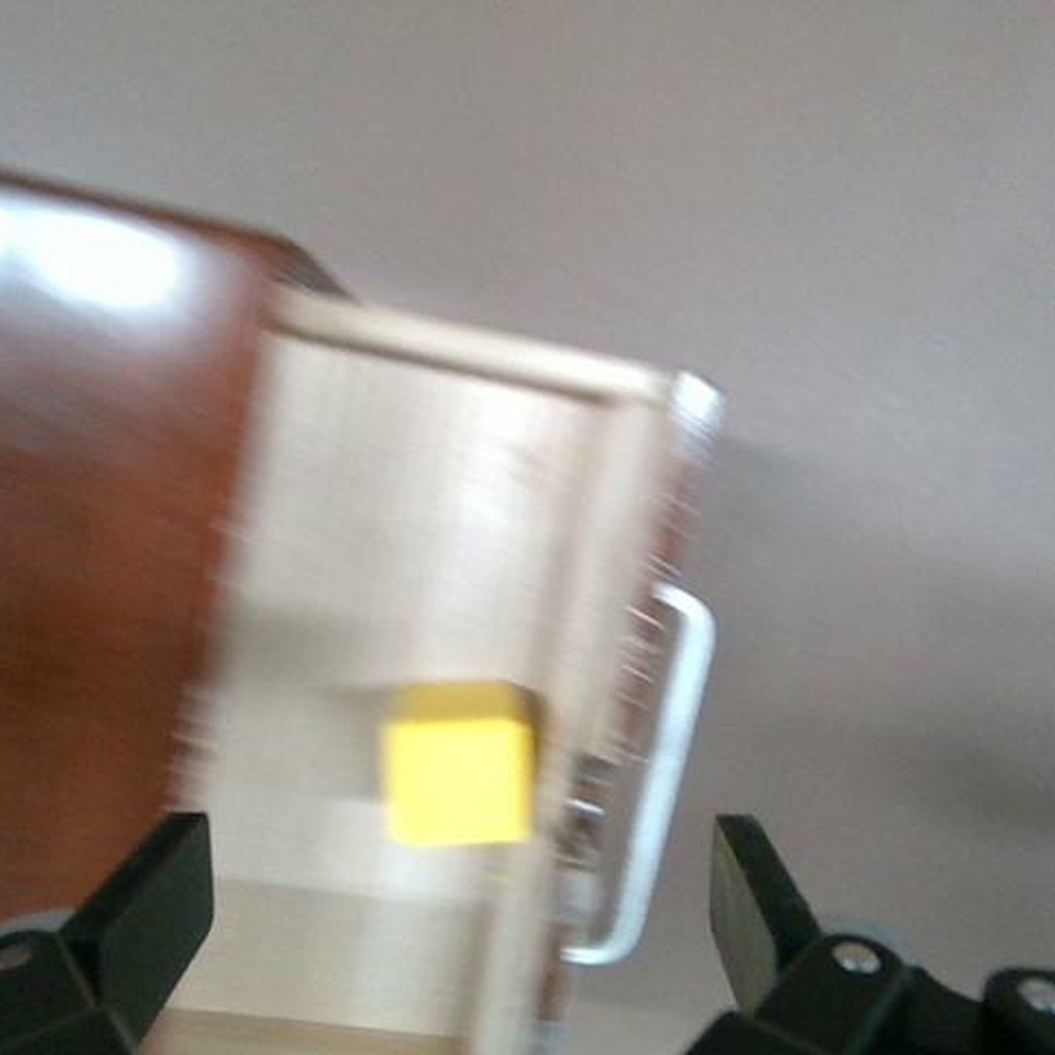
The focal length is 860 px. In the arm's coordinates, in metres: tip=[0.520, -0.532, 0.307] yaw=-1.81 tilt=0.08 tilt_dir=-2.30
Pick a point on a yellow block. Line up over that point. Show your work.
Yellow block: at (456, 737)
Going straight down, the gripper lands at: (459, 645)
Offset right in the image ~ -0.002 m
Offset up in the image ~ -0.025 m
Image right, in the arm's axes = (cos(yaw), sin(yaw)) = (cos(-1.81), sin(-1.81)) = (-0.237, -0.972)
Image up, in the arm's axes = (-sin(yaw), cos(yaw)) = (0.972, -0.237)
Move = offset right * image right + offset up * image up = -0.002 * (-0.237, -0.972) + (-0.025) * (0.972, -0.237) = (-0.024, 0.008) m
Goal = tip + move = (0.520, -0.532) + (-0.024, 0.008) = (0.496, -0.524) m
Length of the move = sqrt((-0.024)**2 + 0.008**2) = 0.025 m
Already lined up (within 0.02 m)? 0.025 >= 0.02, so no
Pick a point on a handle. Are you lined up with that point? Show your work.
Handle: at (695, 636)
Going straight down, the gripper lands at: (459, 645)
Offset right in the image ~ 0.136 m
Offset up in the image ~ -0.039 m
Image right, in the arm's axes = (cos(yaw), sin(yaw)) = (cos(-1.81), sin(-1.81)) = (-0.237, -0.972)
Image up, in the arm's axes = (-sin(yaw), cos(yaw)) = (0.972, -0.237)
Move = offset right * image right + offset up * image up = 0.136 * (-0.237, -0.972) + (-0.039) * (0.972, -0.237) = (-0.070, -0.123) m
Goal = tip + move = (0.520, -0.532) + (-0.070, -0.123) = (0.450, -0.655) m
Length of the move = sqrt((-0.070)**2 + (-0.123)**2) = 0.142 m
Lined up (within 0.02 m)? 0.142 >= 0.02, so no
